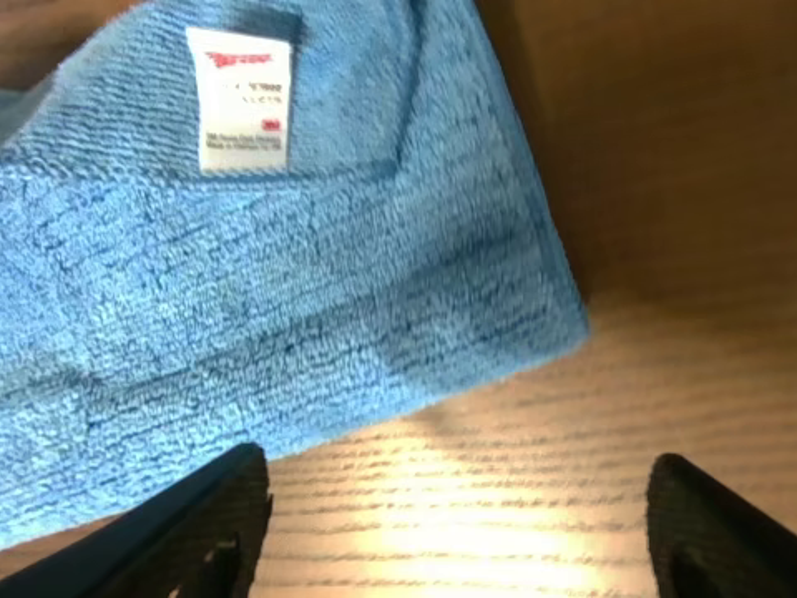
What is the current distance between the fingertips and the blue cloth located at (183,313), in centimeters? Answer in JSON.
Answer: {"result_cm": 10.3}
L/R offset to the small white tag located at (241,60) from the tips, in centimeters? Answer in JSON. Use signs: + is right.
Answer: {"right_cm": -4.9}
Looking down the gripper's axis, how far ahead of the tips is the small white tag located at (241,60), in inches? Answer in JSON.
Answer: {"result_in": 2.3}
